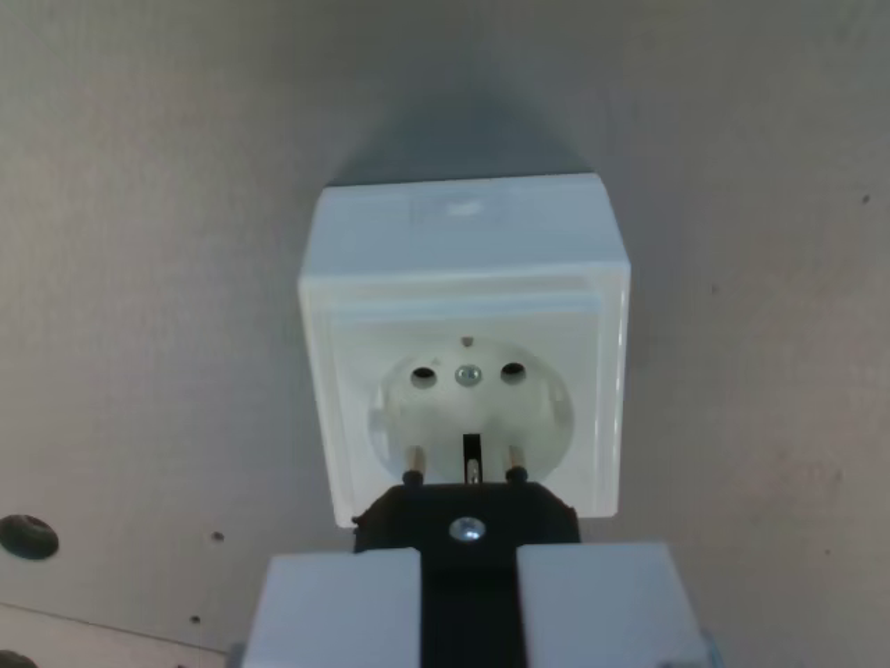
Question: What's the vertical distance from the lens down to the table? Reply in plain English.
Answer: The lens's height over the table is 7.2 in.

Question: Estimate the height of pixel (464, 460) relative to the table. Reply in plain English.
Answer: Pixel (464, 460) is 1.6 in above the table.

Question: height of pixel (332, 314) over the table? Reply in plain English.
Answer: Relative to the table, the height of pixel (332, 314) is 1.9 in.

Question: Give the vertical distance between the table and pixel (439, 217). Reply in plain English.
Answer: Relative to the table, the height of pixel (439, 217) is 0.8 in.

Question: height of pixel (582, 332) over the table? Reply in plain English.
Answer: Relative to the table, the height of pixel (582, 332) is 1.9 in.

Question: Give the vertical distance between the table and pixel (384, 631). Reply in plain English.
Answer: Relative to the table, the height of pixel (384, 631) is 4.4 in.

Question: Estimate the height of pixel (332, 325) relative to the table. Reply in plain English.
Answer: Measured up from the table, pixel (332, 325) is at 2.0 in.

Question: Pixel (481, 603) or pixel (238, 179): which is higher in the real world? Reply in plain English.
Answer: Of pixel (481, 603) and pixel (238, 179), pixel (481, 603) is higher.

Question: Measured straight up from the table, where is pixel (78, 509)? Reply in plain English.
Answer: Relative to the table, the height of pixel (78, 509) is 0.0 in.

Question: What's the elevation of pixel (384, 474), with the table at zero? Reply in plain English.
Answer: Pixel (384, 474) is 2.0 in above the table.

